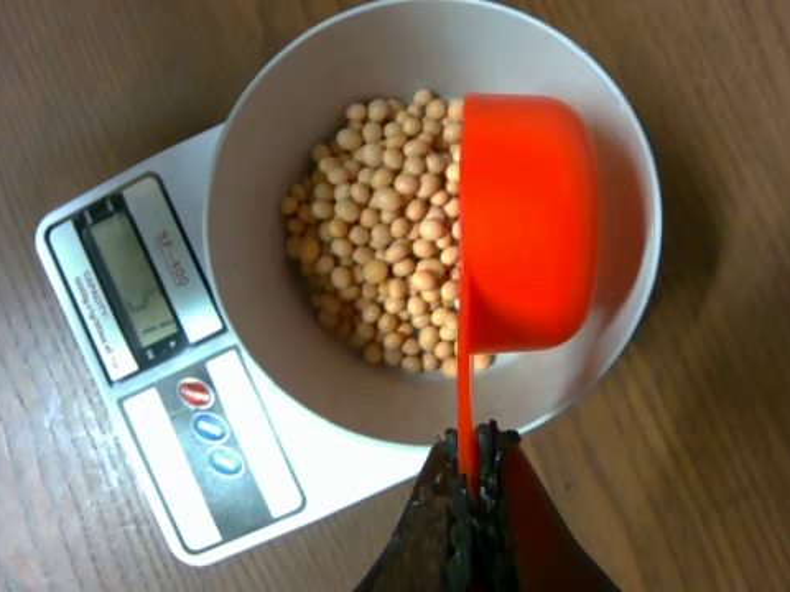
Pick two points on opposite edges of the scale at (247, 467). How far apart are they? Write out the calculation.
Actual size ≈ 15.1 cm
Opposite edges: (139, 164), (310, 522)
Size in the image = √((310 - 139)² + (522 - 164)²) = 397 px
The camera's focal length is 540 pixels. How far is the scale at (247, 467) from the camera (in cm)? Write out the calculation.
Depth = focal length × actual size / size in the image = 540 × 15.1 / 397 = 20.5 cm
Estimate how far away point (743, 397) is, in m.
0.221
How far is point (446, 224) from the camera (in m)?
0.170
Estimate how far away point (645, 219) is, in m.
0.140
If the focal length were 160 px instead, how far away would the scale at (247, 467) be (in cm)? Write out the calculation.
Depth = focal length × actual size / size in the image = 160 × 15.1 / 397 = 6.1 cm
